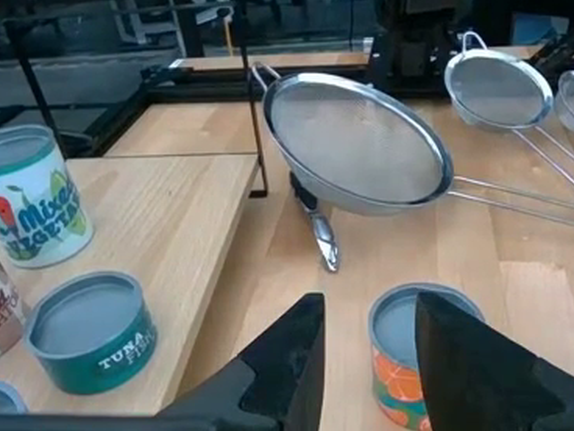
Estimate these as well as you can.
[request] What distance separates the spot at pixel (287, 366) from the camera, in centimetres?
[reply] 7 centimetres
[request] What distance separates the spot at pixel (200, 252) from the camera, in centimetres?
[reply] 37 centimetres
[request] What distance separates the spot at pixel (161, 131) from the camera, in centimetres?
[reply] 64 centimetres
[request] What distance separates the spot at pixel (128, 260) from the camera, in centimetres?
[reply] 37 centimetres
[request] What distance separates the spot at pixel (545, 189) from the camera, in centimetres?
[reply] 45 centimetres
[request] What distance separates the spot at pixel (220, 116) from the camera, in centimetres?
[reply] 66 centimetres
